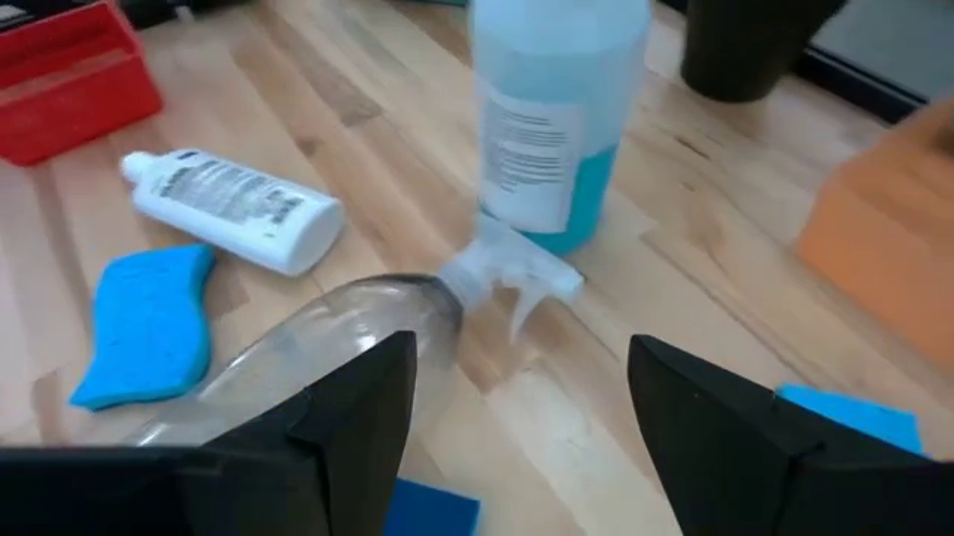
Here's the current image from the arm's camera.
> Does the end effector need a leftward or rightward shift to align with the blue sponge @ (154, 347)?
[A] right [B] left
[B]
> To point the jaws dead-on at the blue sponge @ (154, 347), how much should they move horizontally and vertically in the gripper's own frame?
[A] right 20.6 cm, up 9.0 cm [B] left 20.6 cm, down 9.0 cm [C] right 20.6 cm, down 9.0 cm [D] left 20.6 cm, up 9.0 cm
[B]
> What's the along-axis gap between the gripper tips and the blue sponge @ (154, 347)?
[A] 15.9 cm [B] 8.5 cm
[A]
